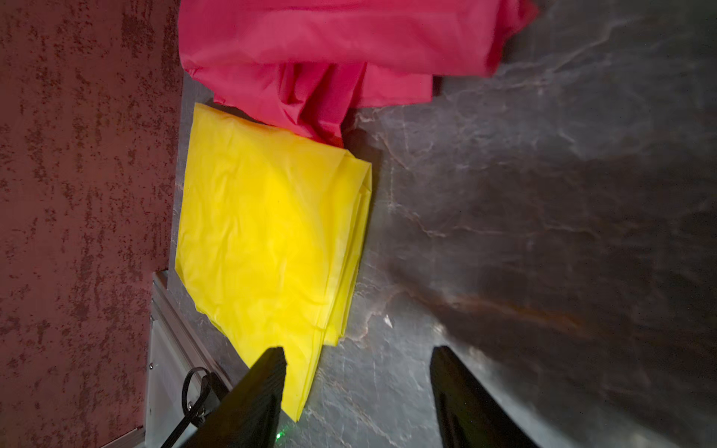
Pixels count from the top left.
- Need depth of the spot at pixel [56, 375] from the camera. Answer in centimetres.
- Approximately 35.0 cm
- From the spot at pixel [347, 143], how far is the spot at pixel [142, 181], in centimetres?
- Approximately 36.8 cm
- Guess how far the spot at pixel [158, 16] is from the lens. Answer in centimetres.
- Approximately 32.9 cm
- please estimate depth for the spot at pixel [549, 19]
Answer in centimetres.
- Approximately 9.4 cm
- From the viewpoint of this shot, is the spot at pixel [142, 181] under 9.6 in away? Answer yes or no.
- No
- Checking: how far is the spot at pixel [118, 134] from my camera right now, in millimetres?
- Approximately 331 mm
